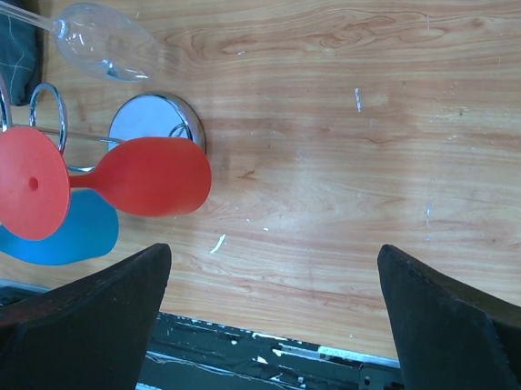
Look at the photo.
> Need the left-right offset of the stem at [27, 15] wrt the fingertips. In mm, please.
Left 206 mm
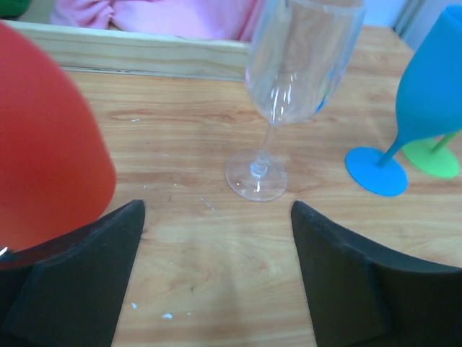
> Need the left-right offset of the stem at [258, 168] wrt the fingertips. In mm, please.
Right 39 mm
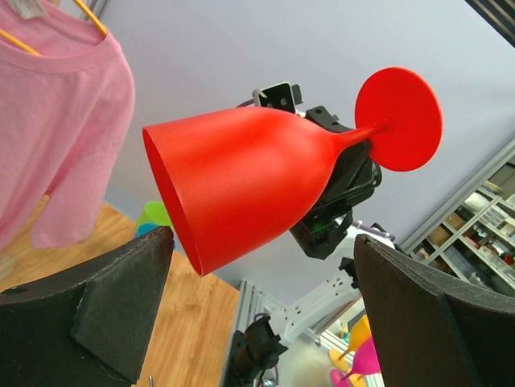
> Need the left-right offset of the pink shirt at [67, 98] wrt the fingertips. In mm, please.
Left 259 mm
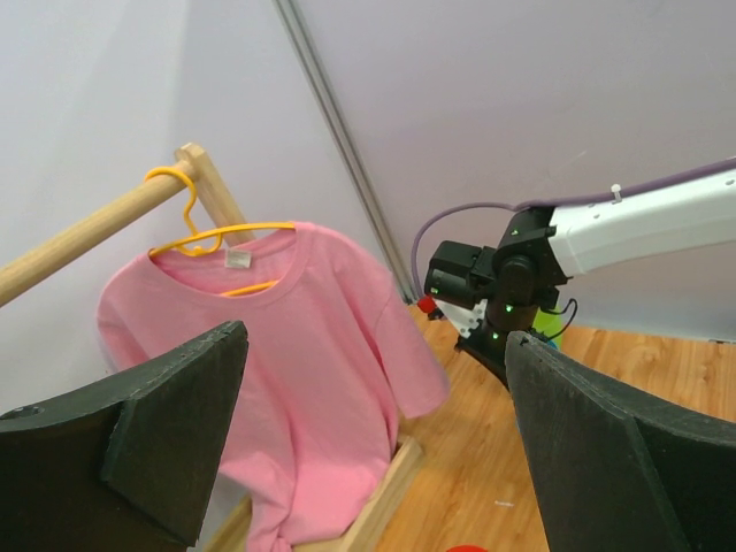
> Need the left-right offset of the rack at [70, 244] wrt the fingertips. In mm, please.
Left 298 mm
